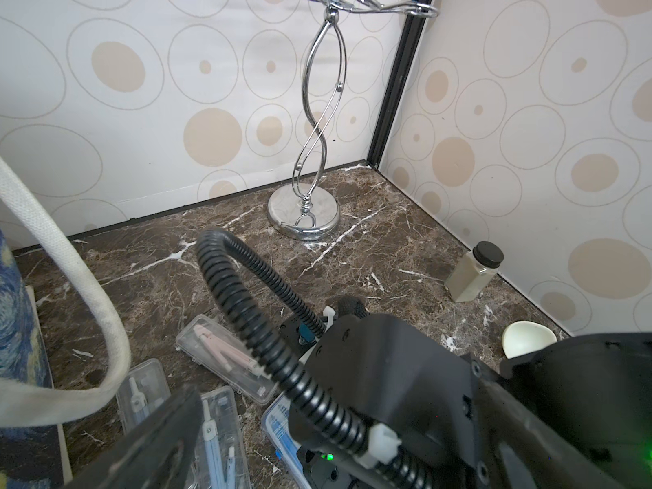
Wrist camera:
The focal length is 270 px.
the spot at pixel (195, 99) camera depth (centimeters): 46
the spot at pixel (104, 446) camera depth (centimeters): 28
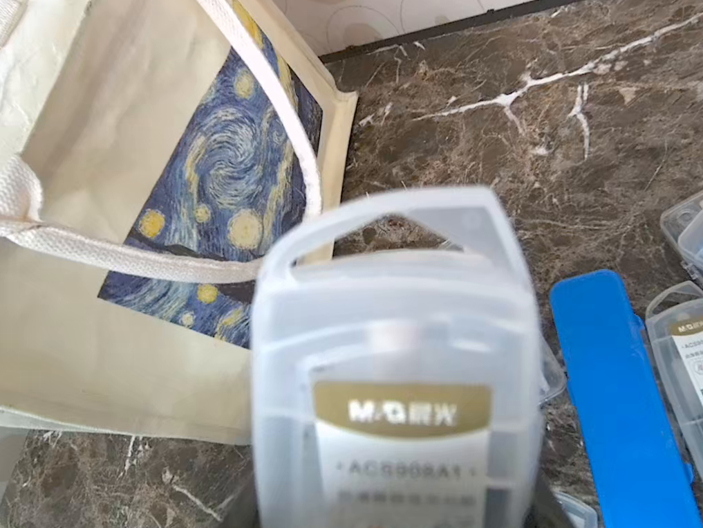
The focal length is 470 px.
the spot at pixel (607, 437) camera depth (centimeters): 28
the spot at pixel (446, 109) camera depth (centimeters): 45
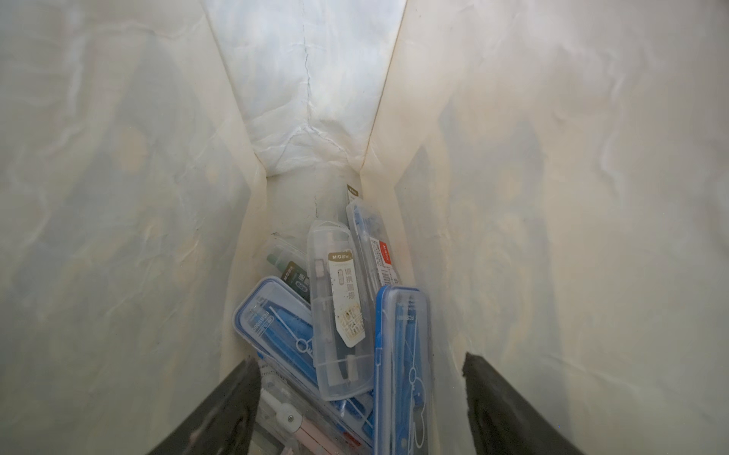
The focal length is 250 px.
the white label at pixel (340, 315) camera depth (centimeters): 20
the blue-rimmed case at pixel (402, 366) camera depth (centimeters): 19
